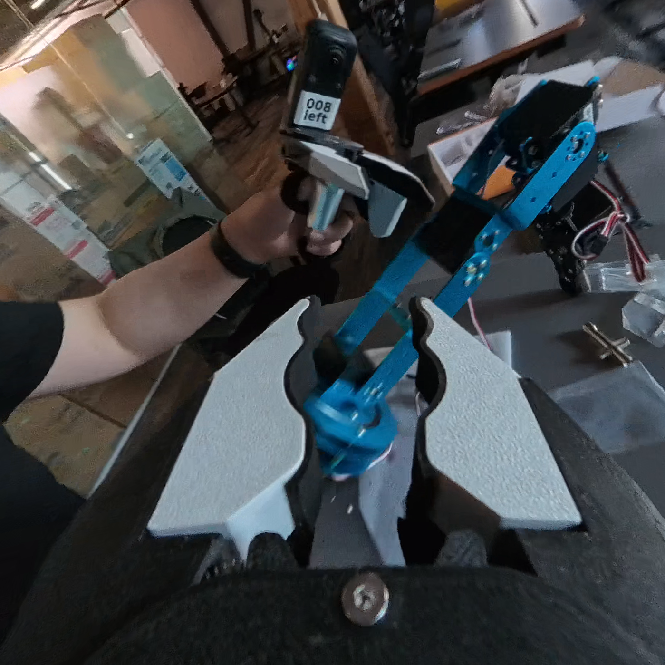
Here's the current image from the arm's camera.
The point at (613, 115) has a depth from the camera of 36.3 inches.
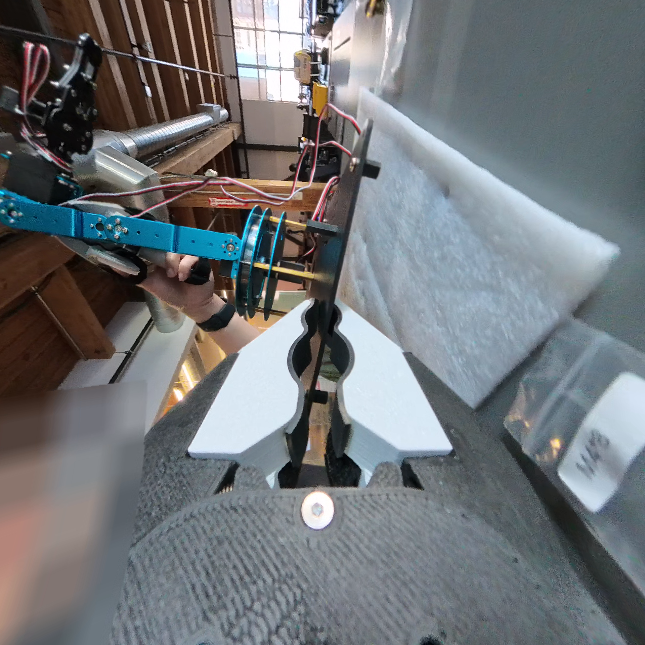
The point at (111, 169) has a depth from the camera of 89.9 inches.
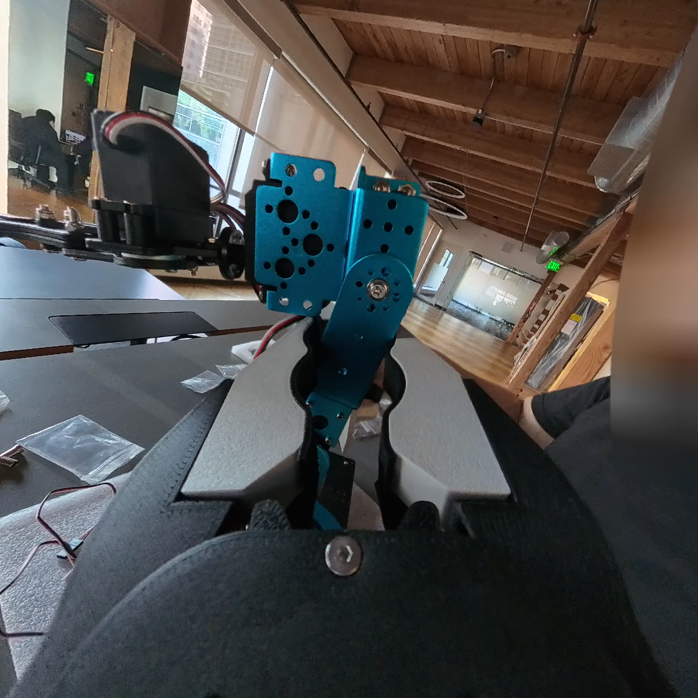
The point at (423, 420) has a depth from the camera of 3.1 inches.
